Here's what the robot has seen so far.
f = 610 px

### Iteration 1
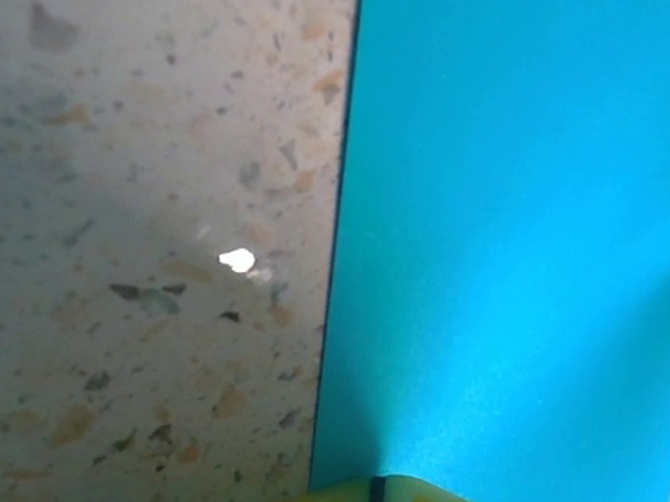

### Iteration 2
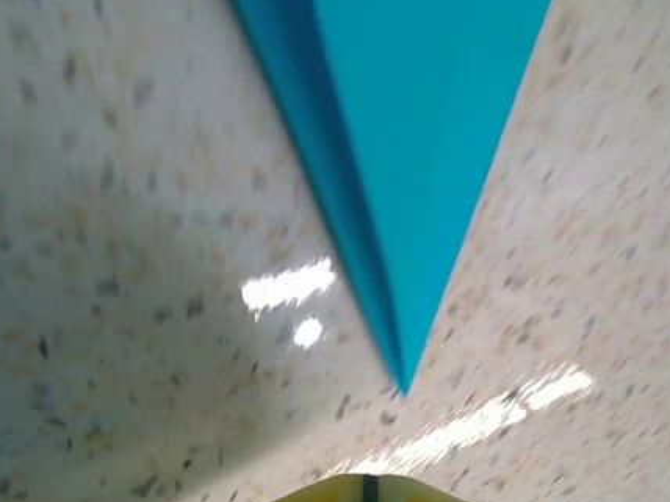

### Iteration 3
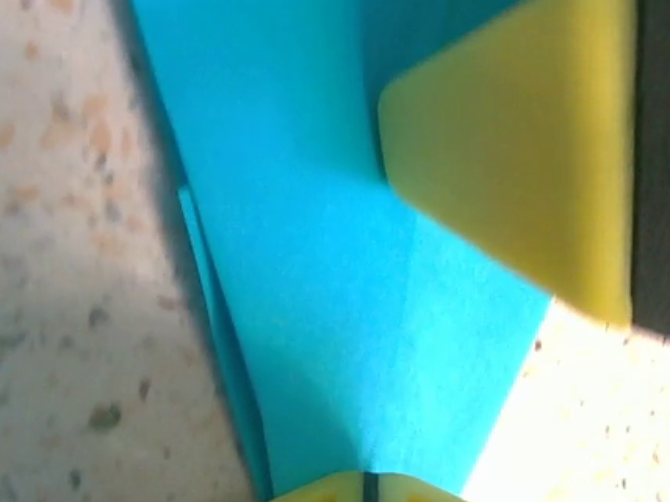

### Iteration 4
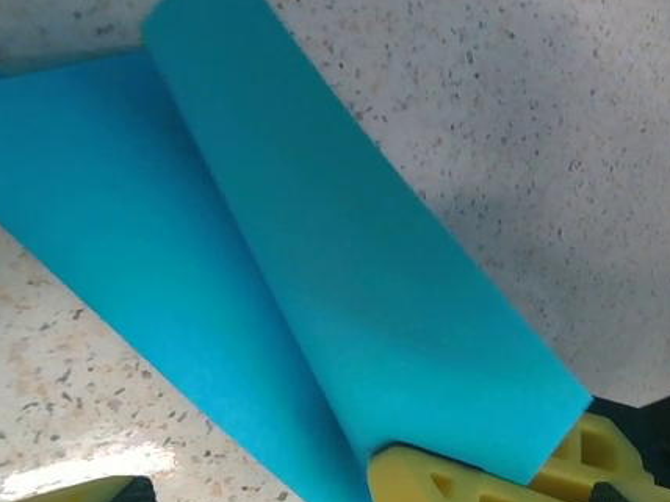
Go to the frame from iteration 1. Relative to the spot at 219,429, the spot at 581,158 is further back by 2.1 cm.
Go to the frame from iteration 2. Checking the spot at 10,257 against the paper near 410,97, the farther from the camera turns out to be the paper near 410,97.
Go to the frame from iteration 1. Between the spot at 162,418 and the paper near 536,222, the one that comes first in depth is the spot at 162,418.
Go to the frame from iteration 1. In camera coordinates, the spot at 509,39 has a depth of 6.9 cm.
